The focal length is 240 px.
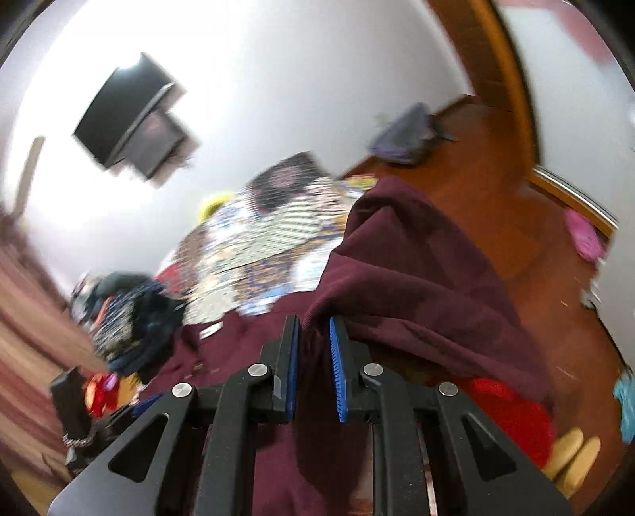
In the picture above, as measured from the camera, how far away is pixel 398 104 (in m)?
1.366

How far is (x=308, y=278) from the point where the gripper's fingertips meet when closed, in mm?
222

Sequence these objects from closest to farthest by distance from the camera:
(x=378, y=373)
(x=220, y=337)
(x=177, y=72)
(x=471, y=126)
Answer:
1. (x=378, y=373)
2. (x=220, y=337)
3. (x=177, y=72)
4. (x=471, y=126)

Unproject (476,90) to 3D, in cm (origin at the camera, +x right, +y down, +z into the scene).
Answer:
(124.8, -128.5, 116.3)

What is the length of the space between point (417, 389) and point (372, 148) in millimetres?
1528

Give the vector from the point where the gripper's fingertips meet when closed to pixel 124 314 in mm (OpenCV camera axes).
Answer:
(-491, 102, 374)

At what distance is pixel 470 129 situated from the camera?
1.178 metres

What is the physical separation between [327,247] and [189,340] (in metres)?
0.360

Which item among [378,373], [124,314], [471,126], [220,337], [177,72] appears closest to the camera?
[378,373]

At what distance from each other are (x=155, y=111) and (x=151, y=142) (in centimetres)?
19.8

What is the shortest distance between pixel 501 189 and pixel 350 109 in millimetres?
1041

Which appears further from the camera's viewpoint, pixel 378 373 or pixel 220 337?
pixel 220 337

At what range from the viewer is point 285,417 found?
65mm

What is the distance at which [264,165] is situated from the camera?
1482 mm

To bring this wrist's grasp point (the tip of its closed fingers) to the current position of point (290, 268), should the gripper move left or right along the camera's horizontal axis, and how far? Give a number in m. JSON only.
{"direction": "left", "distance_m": 0.041}

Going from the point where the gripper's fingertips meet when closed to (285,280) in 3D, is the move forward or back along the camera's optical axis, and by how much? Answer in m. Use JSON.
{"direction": "forward", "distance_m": 0.352}

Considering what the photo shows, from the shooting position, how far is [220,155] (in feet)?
4.496

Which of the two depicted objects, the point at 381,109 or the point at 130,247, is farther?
the point at 130,247

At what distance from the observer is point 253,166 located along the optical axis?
1.467 m

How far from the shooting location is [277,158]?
4.837ft

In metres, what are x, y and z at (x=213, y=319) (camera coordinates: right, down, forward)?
(-0.215, 0.127, 0.507)

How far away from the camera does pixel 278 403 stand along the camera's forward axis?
67mm

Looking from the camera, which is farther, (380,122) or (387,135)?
(380,122)

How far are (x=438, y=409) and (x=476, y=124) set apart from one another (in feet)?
6.006

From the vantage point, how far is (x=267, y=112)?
1274mm

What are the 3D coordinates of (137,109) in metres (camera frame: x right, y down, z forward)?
(-1.031, -0.918, 0.976)
